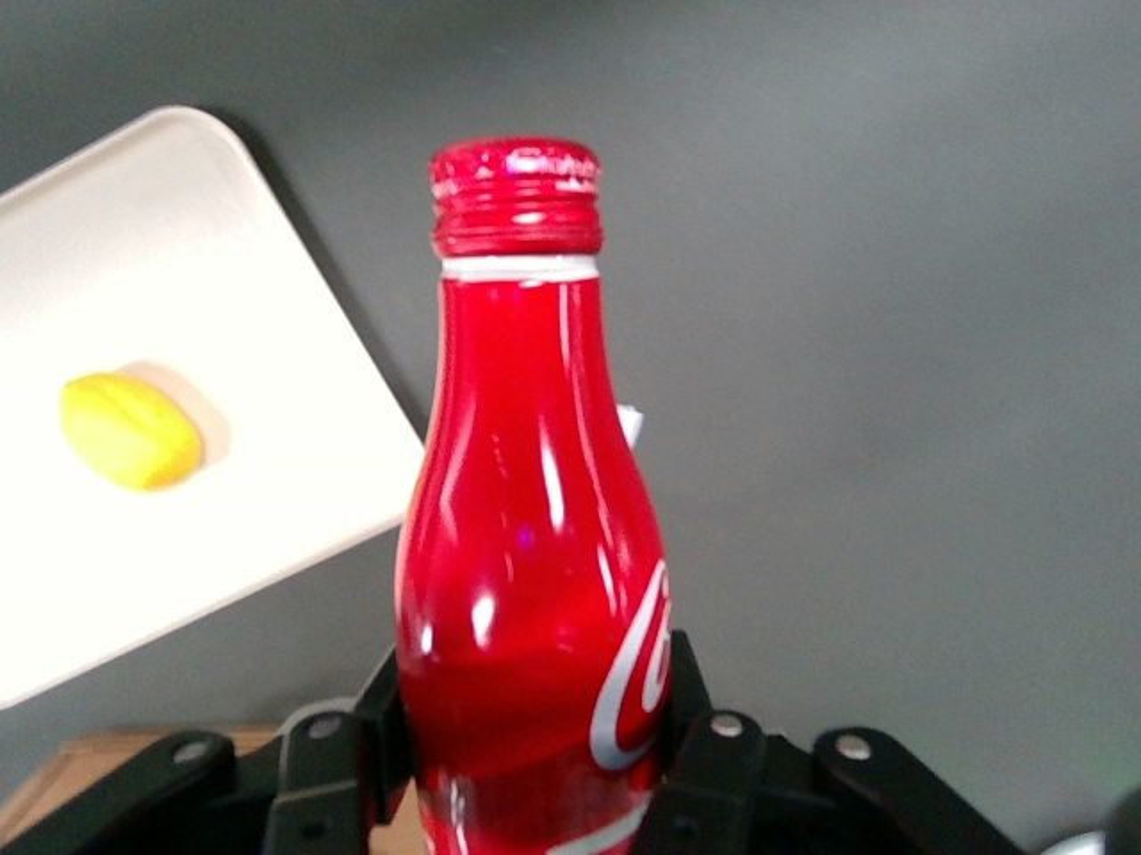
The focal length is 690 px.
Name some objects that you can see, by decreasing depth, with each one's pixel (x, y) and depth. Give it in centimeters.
- white tray: [159, 248]; 38.1 cm
- yellow lemon: [123, 426]; 36.2 cm

